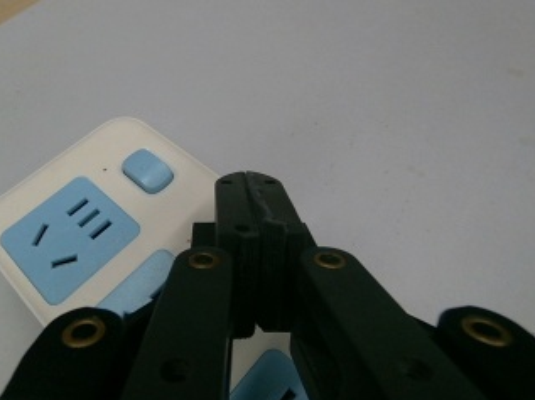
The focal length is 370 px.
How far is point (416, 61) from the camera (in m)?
0.19
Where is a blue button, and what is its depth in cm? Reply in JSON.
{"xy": [147, 171], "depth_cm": 12.5}
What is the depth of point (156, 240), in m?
0.11
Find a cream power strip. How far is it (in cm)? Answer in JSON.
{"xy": [31, 210], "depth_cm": 12.1}
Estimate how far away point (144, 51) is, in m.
0.20
